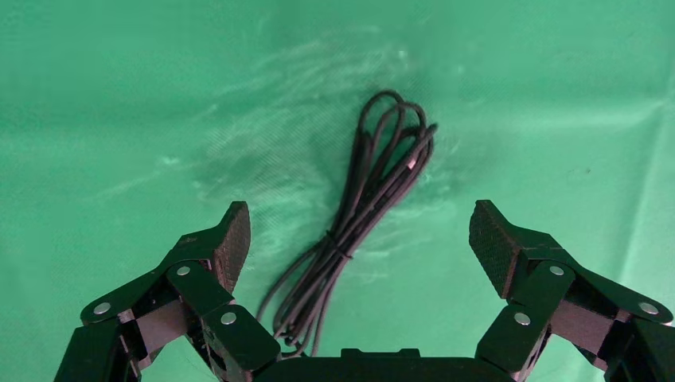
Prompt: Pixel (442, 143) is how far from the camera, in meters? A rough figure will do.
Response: Approximately 0.18 m.

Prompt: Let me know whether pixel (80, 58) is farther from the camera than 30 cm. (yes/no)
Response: No.

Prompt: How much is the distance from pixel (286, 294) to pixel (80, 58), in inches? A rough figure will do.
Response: Approximately 6 in.

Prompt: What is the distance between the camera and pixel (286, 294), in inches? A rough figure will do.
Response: Approximately 8 in.

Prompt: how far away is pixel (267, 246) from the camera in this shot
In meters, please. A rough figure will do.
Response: Approximately 0.19 m.

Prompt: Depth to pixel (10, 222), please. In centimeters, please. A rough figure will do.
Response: Approximately 16 cm.

